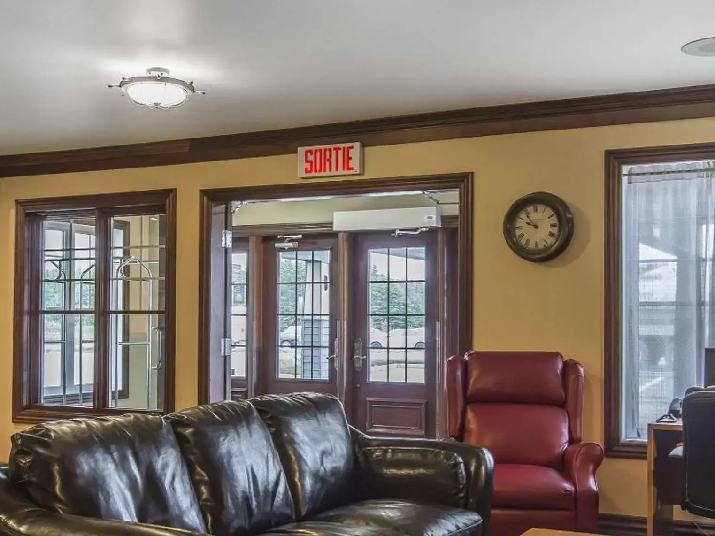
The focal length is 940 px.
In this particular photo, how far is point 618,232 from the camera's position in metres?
5.18

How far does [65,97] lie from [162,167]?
1.34 metres

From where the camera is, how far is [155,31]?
13.6 feet

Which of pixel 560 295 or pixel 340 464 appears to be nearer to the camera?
pixel 340 464

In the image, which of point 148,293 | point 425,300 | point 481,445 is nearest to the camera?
point 481,445

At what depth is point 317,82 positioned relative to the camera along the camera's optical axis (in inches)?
196

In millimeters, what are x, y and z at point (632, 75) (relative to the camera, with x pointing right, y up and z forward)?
(1378, 961, 4768)

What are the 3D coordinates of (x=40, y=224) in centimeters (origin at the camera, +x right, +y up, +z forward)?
(-239, 32, 709)

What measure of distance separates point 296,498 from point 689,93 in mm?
3036

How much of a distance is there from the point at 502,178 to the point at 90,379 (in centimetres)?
349

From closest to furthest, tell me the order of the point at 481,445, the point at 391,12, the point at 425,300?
1. the point at 391,12
2. the point at 481,445
3. the point at 425,300

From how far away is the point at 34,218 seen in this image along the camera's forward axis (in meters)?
7.06

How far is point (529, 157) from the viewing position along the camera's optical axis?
540 centimetres

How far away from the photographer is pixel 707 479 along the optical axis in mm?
4062

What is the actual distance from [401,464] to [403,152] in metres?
2.41

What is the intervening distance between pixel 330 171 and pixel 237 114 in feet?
2.21

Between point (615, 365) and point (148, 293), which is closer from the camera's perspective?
point (615, 365)

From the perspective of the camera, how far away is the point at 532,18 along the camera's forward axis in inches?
154

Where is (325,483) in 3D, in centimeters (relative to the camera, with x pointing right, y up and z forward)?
(-13, -87, 374)

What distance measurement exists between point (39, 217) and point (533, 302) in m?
3.83

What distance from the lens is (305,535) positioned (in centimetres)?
306

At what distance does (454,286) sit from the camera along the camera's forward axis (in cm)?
785

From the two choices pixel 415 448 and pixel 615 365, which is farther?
pixel 615 365
